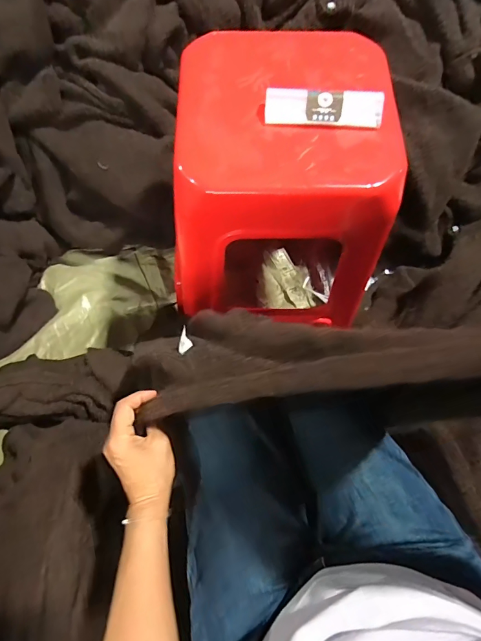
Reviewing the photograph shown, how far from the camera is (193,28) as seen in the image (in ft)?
2.560

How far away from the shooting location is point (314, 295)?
2.916 feet

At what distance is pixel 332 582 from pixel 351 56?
0.680 metres

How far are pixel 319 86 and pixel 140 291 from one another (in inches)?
24.02

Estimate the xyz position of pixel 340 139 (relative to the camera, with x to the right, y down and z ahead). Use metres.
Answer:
(0.133, -0.242, 0.507)

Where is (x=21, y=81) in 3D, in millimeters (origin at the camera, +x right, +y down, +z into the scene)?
(-459, -502, 797)

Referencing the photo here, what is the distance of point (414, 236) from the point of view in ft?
2.826

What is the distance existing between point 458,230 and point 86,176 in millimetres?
887

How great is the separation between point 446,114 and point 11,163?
0.921 metres

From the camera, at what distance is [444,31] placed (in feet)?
2.457

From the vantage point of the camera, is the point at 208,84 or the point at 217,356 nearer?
the point at 217,356

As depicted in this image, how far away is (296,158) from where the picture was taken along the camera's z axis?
1.643ft

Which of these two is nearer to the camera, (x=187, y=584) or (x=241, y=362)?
(x=241, y=362)

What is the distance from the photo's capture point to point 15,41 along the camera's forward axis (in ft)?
2.456

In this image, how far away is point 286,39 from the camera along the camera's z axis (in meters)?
0.568

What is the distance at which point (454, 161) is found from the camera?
2.719 ft

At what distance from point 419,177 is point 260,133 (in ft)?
1.411

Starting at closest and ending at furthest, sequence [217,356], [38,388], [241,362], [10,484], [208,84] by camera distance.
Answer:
[241,362] → [217,356] → [208,84] → [10,484] → [38,388]

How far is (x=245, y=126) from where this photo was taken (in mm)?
511

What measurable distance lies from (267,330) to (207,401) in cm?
9.0

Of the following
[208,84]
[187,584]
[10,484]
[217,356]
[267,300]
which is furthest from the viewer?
[267,300]

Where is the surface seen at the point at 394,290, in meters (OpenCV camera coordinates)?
(0.363, -0.071, 0.896)
